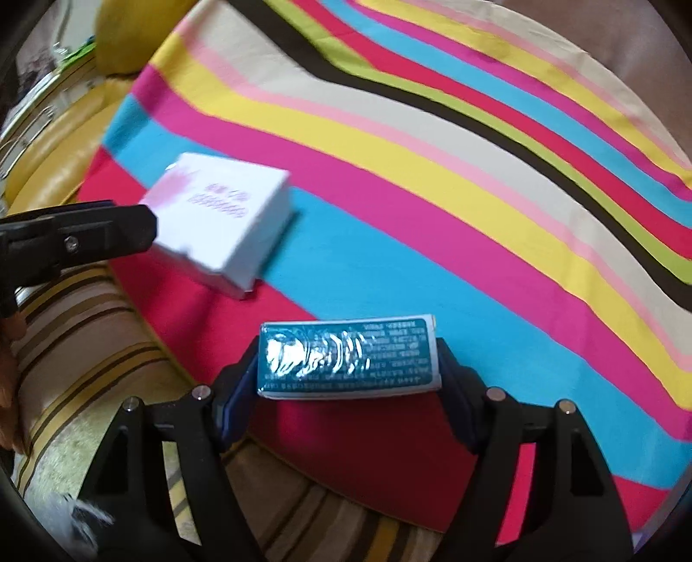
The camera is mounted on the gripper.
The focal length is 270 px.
distance camera to the striped cloth at column 433, row 195: 7.2 in
distance between the spot at pixel column 147, row 359 and the teal box at column 346, row 359: 4.5 in
closer: the spot at pixel column 577, row 307 or the teal box at column 346, row 359: The teal box at column 346, row 359
depth at the spot at pixel column 388, row 195: 7.1 in
viewer distance to the spot at pixel column 497, row 96: 11.7 in
